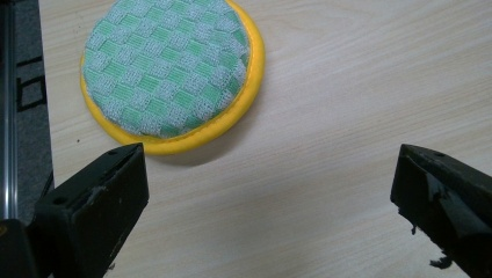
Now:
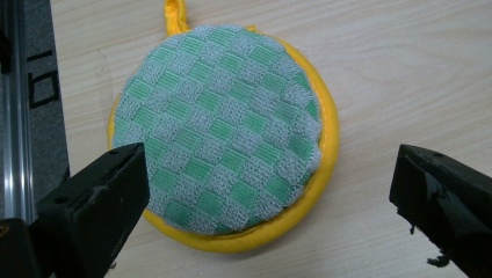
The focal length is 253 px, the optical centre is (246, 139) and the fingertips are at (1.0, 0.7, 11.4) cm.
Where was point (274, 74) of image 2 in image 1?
[211, 13]
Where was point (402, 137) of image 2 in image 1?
[321, 70]
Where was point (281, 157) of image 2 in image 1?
[213, 70]
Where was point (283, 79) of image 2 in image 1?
[217, 15]
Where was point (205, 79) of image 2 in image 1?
[158, 19]
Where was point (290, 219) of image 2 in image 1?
[223, 124]
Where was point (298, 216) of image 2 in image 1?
[230, 120]
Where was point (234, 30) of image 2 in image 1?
out of view
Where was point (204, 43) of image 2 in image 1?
out of view
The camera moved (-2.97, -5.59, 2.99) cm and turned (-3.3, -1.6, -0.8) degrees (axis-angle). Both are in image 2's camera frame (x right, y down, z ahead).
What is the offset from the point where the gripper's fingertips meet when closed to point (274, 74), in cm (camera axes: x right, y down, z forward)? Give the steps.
Same point in image 1: (211, 13)
Lens distortion: small
Without the rotation = (211, 13) rotated by (3.3, 1.6, 0.8) degrees = (219, -6)
Parallax in y = -6 - 74 = -80 px
Pixels from centre = -6 - 139 = -145 px
Depth = (focal length × move down - pixels from centre × move ahead) / parallax = (253 × (-5.59) - (-145) × 2.99) / (-80) = (-1414.27 - (-433.55)) / (-80) = -980.72 / (-80) = 12.3 cm
Right of the camera = (x - centre x) × depth / focal length = (274 - 246) × 12.3 / 253 = 1.4 cm
Down from the camera = (y - centre y) × depth / focal length = (74 - 139) × 12.3 / 253 = -3.2 cm
From the fingertips = (right, down, depth) - fingertips = (1.4, -3.2, 12.3) - (1.0, 0.7, 11.4) = (0.4, -3.9, 0.9) cm
Between the fingers? no
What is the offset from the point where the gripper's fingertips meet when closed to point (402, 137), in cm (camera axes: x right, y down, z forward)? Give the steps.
Same point in image 1: (321, 70)
Lens distortion: small
Without the rotation = (321, 70) rotated by (3.3, 1.6, 0.8) degrees = (331, 55)
Parallax in y = 55 - 137 = -82 px
Pixels from centre = 55 - 139 = -84 px
Depth = (focal length × move down - pixels from centre × move ahead) / parallax = (253 × (-5.59) - (-84) × 2.99) / (-82) = (-1414.27 - (-251.16)) / (-82) = -1163.11 / (-82) = 14.2 cm
Right of the camera = (x - centre x) × depth / focal length = (402 - 246) × 14.2 / 253 = 8.8 cm
Down from the camera = (y - centre y) × depth / focal length = (137 - 139) × 14.2 / 253 = -0.1 cm
From the fingertips = (right, down, depth) - fingertips = (8.8, -0.1, 14.2) - (1.0, 0.7, 11.4) = (7.8, -0.8, 2.8) cm
Between the fingers? no
